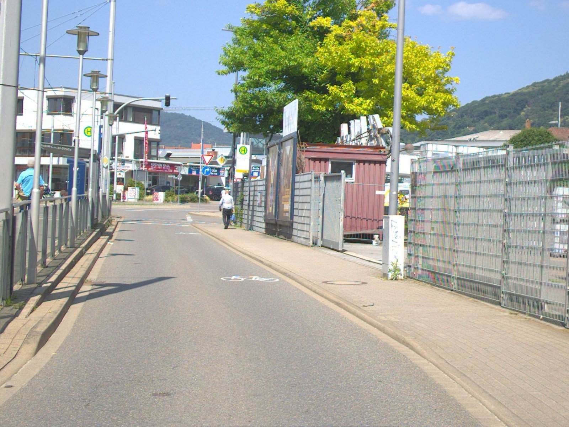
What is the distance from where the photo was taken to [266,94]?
2062 inches

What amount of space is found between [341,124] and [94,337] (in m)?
41.7

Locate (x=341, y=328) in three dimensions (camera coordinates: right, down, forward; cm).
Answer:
(65, 129, 1378)

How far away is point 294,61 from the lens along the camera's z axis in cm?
5140

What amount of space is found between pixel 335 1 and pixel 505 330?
4316 cm

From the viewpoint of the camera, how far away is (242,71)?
5607 cm

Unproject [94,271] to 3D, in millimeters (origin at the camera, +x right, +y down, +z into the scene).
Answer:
(-3159, 957, 20305)

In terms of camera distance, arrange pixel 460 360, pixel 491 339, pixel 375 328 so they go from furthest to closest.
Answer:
pixel 375 328 → pixel 491 339 → pixel 460 360

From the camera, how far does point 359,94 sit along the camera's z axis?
50.6 m

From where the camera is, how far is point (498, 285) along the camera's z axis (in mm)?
16561

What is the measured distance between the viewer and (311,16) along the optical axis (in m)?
53.9

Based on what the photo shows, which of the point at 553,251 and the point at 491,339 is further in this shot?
the point at 553,251

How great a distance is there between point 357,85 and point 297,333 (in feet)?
125

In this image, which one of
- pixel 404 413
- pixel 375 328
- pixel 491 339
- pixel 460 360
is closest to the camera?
pixel 404 413

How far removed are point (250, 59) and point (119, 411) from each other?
4570cm

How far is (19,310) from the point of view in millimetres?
13004

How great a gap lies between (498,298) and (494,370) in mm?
6376

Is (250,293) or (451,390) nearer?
(451,390)

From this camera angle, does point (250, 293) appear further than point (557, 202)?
Yes

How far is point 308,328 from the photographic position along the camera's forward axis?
13692mm

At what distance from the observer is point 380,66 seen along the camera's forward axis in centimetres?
5017

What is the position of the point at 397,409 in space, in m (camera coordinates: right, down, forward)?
(0.81, 1.40, 8.79)

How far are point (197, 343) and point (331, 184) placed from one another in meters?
21.8
